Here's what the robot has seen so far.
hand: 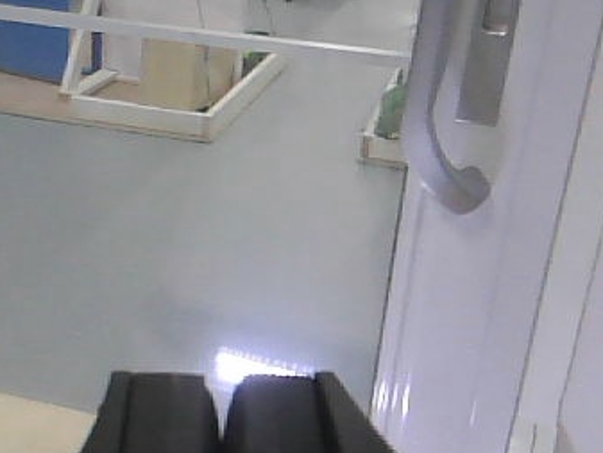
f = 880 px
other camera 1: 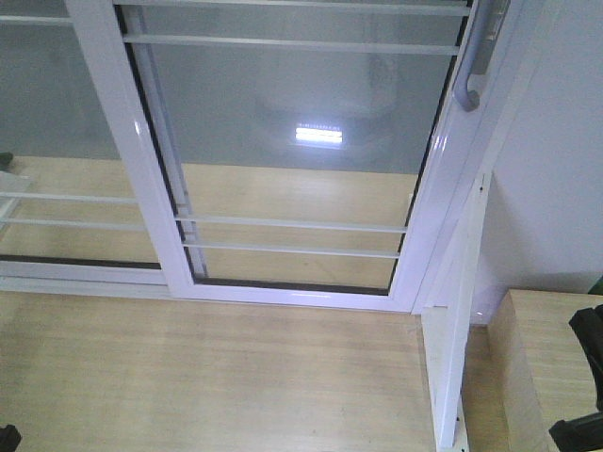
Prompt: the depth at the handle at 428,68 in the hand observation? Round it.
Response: 0.56 m.

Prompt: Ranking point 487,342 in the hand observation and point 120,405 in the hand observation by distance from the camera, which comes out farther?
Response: Point 487,342 in the hand observation.

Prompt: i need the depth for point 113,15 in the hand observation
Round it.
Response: 0.65 m.

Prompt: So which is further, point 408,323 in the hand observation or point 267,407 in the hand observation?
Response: Point 408,323 in the hand observation.

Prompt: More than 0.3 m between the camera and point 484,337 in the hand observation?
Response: Yes.

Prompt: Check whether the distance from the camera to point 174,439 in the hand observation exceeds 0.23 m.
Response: No.

